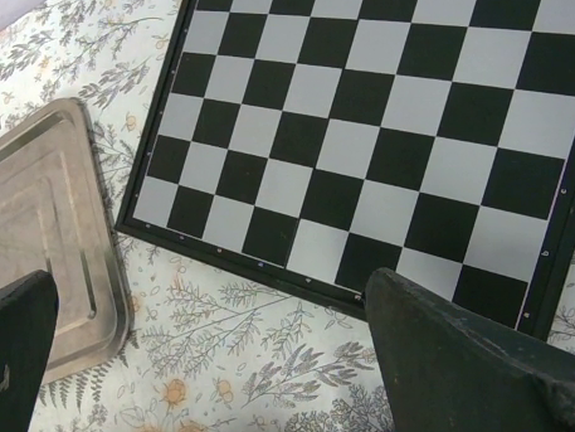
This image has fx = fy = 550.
Question: Determine whether the chessboard at (x=405, y=71) is located at a distance greater than 200mm from the camera.
Answer: Yes.

Question: Determine whether the tray at (x=3, y=222) is located at a distance greater than 200mm from the camera.
Answer: Yes.

Question: Determine whether the surface at (x=261, y=185) is located at a distance greater than 830mm from the camera.
Answer: No.

Question: Determine whether the surface at (x=214, y=291) is located at a distance greater than 1000mm from the camera.
Answer: No.

Question: Determine whether the surface at (x=292, y=423) is located at a distance greater than 750mm from the camera.
Answer: No.

Question: Determine whether the surface at (x=225, y=246) is located at a distance greater than 200mm from the camera.
Answer: Yes.

Question: I want to know how far the surface at (x=44, y=120) is from the camera. [mm] Number only.
Answer: 519

Question: Depth to the surface at (x=461, y=122), please. [mm] Number only.
Answer: 347

